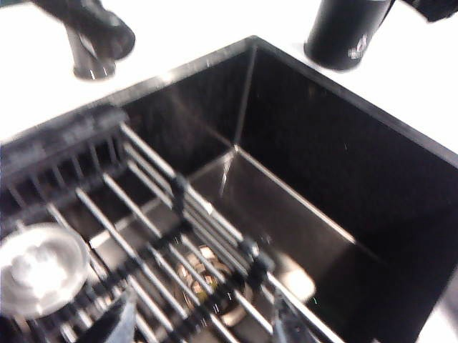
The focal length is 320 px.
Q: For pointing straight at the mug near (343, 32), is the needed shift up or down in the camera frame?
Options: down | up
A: up
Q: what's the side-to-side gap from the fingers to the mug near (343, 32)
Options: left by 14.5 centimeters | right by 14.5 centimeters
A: right by 14.5 centimeters
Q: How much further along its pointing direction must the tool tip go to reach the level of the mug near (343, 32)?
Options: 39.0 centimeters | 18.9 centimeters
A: 39.0 centimeters
